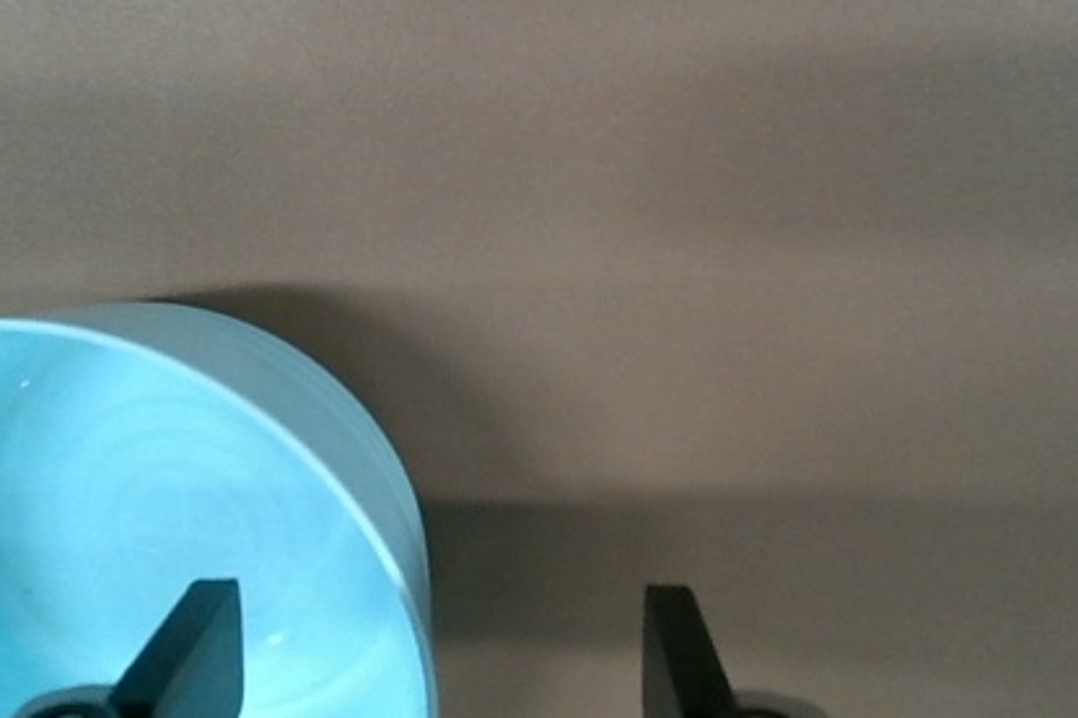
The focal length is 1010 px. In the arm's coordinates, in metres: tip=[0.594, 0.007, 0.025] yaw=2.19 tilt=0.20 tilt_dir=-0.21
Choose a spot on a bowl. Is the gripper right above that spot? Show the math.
Bowl: at (71, 574)
Going straight down, the gripper lands at: (448, 631)
Gap right in the picture ≈ -0.082 m
Gap up in the picture ≈ -0.010 m (measured parallel to the ground, though from here the point appears above the landing spot)
Picture right, in the arm's axes = (cos(yaw), sin(yaw)) = (cos(2.19), sin(2.19)) = (-0.580, 0.814)
Picture up, in the arm's axes = (-sin(yaw), cos(yaw)) = (-0.814, -0.580)
Move = gap right * picture right + gap up * picture up = -0.082 * (-0.580, 0.814) + (-0.010) * (-0.814, -0.580) = (0.056, -0.061) m
Goal = tip + move = (0.594, 0.007) + (0.056, -0.061) = (0.650, -0.054) m
Distance to move = sqrt(0.056^2 + (-0.061)^2) = 0.083 m
Lined up (within 0.02 m)? 0.083 >= 0.02, so no
